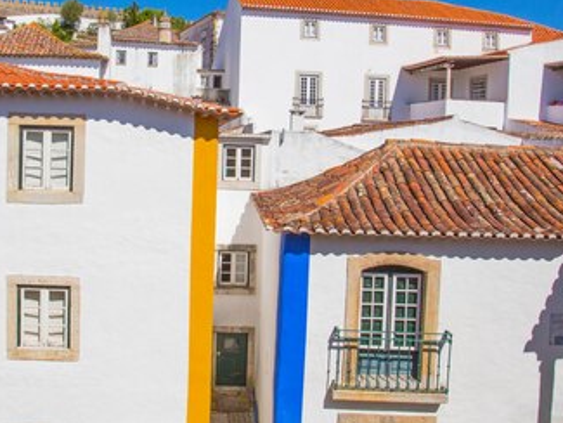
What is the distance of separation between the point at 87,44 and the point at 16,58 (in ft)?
89.9

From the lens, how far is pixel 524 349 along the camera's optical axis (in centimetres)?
1200

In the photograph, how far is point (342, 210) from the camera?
1117 cm

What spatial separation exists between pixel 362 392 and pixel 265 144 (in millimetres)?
7632

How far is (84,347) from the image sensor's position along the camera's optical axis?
34.9ft

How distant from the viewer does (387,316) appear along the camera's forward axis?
1149cm

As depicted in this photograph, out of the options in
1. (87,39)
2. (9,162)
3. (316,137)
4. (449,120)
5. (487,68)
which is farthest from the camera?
(87,39)

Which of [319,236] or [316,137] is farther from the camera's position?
[316,137]

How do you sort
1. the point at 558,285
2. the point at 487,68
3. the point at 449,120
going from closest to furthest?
the point at 558,285, the point at 449,120, the point at 487,68

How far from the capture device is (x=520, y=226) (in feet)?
37.6

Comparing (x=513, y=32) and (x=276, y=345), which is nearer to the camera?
(x=276, y=345)

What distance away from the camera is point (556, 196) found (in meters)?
12.8

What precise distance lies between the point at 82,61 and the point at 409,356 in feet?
59.5

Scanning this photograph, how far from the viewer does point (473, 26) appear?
120 ft

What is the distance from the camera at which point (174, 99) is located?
10207 mm

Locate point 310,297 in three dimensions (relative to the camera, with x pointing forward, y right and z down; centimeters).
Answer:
(1114, 49, 154)

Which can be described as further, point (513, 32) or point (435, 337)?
point (513, 32)

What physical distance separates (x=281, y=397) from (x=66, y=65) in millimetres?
17876

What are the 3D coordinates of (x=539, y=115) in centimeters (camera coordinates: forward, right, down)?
(3188, 1296, -504)

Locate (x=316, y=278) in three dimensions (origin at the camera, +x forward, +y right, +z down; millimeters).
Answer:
(11097, 586, 1191)

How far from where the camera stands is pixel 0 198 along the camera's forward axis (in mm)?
10051

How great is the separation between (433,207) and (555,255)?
91.1 inches

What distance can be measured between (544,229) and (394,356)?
11.6 feet
